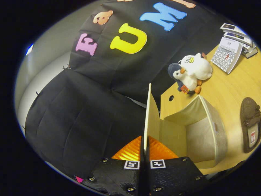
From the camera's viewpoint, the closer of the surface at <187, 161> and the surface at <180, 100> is the surface at <187, 161>.
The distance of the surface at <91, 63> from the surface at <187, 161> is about 1116 mm.
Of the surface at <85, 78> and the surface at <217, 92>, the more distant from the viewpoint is the surface at <85, 78>.
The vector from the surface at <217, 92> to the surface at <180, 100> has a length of 294 mm.
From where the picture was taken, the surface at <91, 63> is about 892 mm away.
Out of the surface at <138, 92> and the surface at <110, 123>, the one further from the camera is the surface at <138, 92>.
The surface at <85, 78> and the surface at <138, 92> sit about 702 mm from each other.
